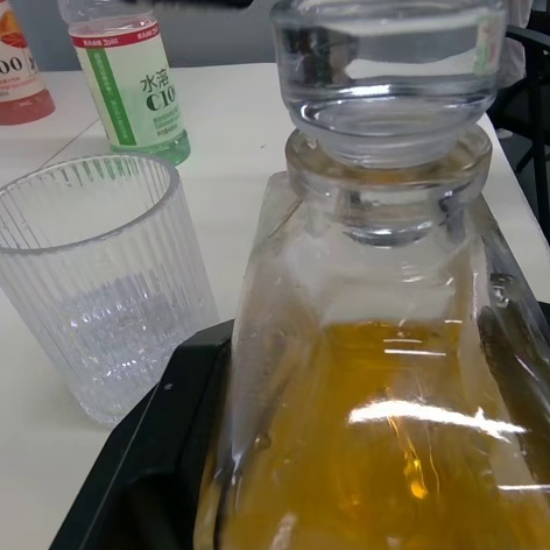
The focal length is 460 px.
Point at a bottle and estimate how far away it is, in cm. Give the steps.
Location: (115, 34)
Edge pixels: (90, 92), (167, 63)
Size in pixels = √((167 - 90)² + (92 - 63)²) = 82 px
Actual size ≈ 6.0 cm
Depth = focal length · actual size / size in pixels = 460 · 6.0 / 82 = 33.7 cm
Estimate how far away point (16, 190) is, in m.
0.167
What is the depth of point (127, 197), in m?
0.187
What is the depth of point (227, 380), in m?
0.070
